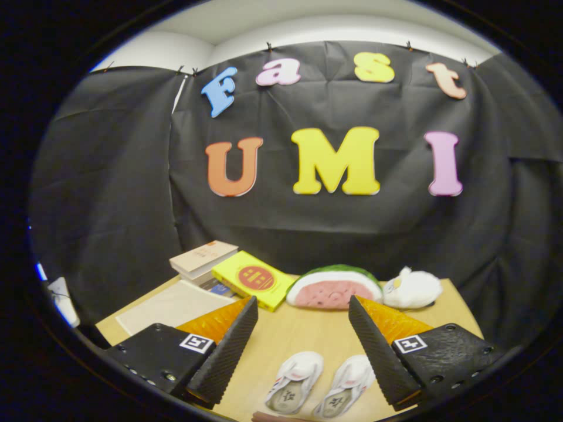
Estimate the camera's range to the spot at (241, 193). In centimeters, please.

85

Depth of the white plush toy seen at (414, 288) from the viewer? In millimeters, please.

369

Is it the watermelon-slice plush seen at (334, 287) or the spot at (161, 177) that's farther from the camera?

spot at (161, 177)

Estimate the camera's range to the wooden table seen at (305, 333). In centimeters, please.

39

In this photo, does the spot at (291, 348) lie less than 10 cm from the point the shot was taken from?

No.

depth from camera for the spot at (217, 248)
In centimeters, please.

76

